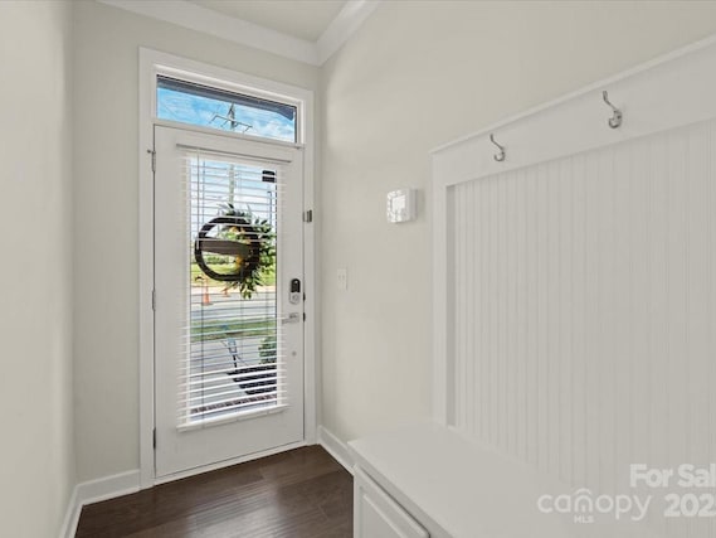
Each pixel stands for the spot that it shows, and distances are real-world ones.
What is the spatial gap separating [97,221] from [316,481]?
189cm

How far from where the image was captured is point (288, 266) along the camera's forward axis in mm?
2616

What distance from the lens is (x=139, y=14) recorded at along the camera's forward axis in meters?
2.20

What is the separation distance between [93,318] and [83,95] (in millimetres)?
1175

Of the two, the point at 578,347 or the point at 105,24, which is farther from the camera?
the point at 105,24

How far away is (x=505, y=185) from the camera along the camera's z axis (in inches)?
53.2

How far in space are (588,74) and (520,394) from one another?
39.7 inches

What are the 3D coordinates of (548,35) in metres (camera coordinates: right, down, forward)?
(0.60, -0.74, 1.24)

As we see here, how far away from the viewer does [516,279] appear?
1327mm

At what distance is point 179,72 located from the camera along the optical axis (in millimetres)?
2326

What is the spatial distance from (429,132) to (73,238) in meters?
1.86

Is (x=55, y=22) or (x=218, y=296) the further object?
(x=218, y=296)

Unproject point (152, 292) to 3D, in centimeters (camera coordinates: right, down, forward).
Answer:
(-117, 14, 223)

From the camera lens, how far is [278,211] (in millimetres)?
2577

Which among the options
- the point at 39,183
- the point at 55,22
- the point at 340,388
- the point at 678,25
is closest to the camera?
the point at 678,25

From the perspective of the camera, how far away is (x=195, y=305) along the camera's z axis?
2.33 metres

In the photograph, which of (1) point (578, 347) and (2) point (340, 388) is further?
(2) point (340, 388)

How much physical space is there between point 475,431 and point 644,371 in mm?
676

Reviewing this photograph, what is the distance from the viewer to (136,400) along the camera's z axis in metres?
2.21

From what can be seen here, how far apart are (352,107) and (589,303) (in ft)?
5.86

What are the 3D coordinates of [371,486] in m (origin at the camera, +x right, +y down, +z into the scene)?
(0.05, 0.72, 1.29)

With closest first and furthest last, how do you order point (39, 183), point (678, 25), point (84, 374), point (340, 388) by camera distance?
point (678, 25) → point (39, 183) → point (84, 374) → point (340, 388)

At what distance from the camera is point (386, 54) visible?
204cm
